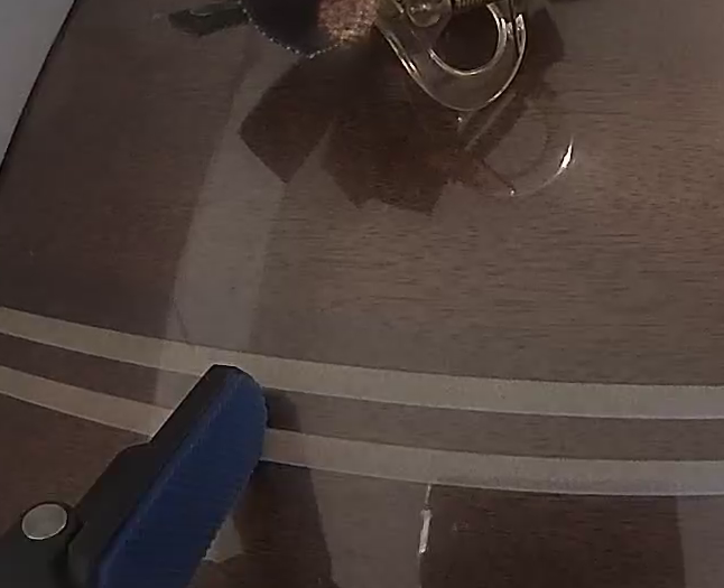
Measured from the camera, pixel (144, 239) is 14.8 cm away.
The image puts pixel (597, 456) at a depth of 11.0 cm.
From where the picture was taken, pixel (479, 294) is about 12.5 cm away.
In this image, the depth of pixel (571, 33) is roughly 14.1 cm.
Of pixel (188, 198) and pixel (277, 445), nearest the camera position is pixel (277, 445).
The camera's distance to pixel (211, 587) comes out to 11.9 cm.
